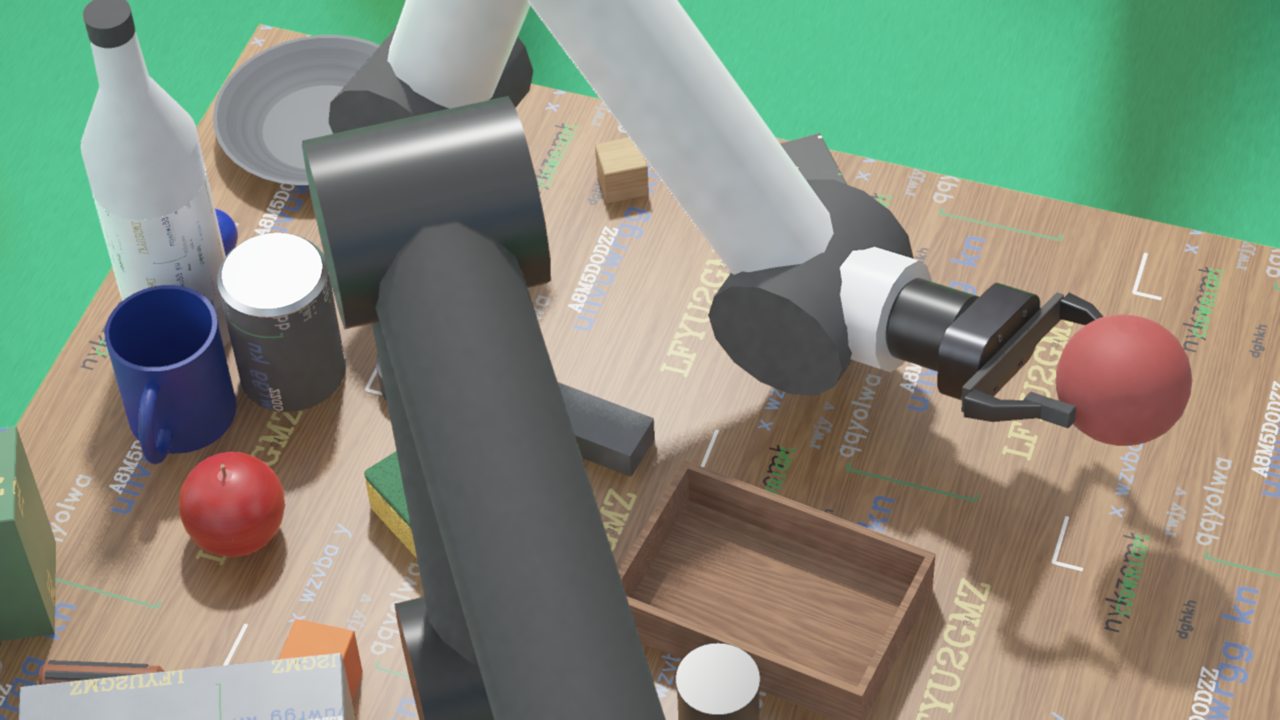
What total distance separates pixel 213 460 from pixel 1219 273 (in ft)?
2.348

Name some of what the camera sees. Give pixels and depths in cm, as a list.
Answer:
- mug (179, 391): 182.6 cm
- cube (621, 170): 198.5 cm

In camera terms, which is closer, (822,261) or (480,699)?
(480,699)

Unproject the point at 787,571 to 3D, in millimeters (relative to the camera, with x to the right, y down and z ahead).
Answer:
(96, 138, 1793)

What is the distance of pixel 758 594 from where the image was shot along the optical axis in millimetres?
1782

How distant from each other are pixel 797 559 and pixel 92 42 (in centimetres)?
55.9

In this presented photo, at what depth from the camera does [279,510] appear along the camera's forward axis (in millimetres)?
1796

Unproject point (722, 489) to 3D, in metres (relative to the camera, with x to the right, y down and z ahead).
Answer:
(0.054, 0.085, 1.803)

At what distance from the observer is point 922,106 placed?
2.900 meters

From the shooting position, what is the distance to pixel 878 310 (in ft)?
5.791

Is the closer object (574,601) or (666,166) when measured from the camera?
(574,601)

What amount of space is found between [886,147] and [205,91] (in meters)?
0.731

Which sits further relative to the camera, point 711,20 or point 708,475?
point 711,20

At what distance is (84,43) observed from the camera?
3.004 metres

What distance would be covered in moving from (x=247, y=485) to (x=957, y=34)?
1397mm

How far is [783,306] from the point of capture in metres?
1.769

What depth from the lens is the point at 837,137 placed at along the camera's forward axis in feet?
9.436

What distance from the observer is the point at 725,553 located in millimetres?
1803
